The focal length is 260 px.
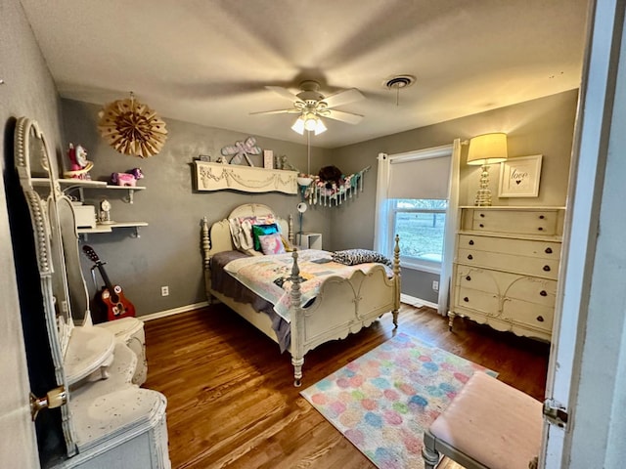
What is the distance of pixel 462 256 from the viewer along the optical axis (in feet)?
9.11

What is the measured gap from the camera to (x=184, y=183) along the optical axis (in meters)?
3.26

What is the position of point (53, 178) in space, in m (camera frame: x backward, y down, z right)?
(-1.33, -0.28, -1.32)

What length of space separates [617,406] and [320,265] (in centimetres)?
244

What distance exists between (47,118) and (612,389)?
9.41ft

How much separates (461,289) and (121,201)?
379 cm

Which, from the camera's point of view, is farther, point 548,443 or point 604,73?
point 548,443

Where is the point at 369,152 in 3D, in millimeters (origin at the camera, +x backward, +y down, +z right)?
(-4070, -1268, 873)

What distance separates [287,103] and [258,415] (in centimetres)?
267

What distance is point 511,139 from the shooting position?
270 cm

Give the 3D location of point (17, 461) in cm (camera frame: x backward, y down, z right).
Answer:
(-48, 42, -55)

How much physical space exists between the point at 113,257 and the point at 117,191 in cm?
72

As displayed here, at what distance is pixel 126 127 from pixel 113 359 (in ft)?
5.47

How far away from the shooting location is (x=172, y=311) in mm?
3297

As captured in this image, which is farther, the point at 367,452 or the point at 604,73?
the point at 367,452

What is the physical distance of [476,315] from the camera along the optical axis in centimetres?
269

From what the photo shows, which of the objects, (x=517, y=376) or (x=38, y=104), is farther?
(x=517, y=376)

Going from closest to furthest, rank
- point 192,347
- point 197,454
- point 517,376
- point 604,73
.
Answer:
point 604,73 → point 197,454 → point 517,376 → point 192,347

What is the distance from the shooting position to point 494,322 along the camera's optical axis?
2.56m

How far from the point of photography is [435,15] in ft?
4.62

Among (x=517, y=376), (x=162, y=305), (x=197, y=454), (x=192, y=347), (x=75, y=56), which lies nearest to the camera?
(x=197, y=454)

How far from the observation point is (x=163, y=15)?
1.42 metres

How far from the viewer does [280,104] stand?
264cm
